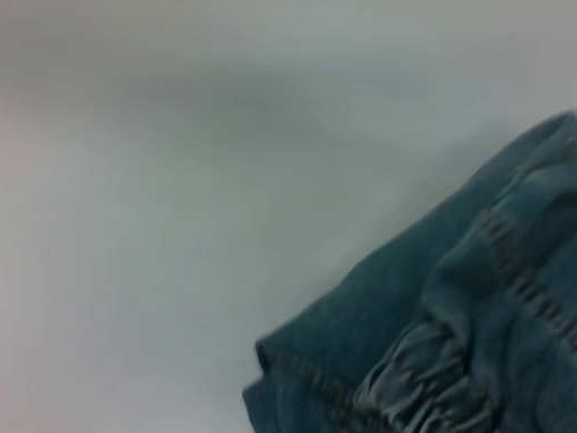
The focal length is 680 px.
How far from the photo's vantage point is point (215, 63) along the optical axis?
381 millimetres

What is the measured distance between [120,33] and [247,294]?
17.5 centimetres

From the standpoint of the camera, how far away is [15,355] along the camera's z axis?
276 millimetres

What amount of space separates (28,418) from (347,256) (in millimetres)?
155

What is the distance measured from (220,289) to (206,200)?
0.048m

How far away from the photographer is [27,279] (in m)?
0.295

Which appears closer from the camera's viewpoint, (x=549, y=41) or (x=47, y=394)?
(x=47, y=394)

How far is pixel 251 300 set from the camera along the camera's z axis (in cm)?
30.6

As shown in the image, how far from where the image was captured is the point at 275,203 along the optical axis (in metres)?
0.337

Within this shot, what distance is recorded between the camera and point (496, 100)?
1.309 ft

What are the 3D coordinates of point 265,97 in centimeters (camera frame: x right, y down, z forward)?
(-1.3, -6.5, 37.4)

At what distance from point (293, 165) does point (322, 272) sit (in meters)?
0.063

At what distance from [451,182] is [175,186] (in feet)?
0.471

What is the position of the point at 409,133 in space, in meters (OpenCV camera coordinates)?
(0.066, -0.045, 0.374)

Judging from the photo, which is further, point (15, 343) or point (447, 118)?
point (447, 118)

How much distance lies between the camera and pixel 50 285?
295mm

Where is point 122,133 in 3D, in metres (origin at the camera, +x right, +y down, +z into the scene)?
(-0.084, -0.042, 0.347)

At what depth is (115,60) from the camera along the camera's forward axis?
0.375 meters

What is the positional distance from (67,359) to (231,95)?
165 mm

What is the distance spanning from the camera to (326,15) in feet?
1.370
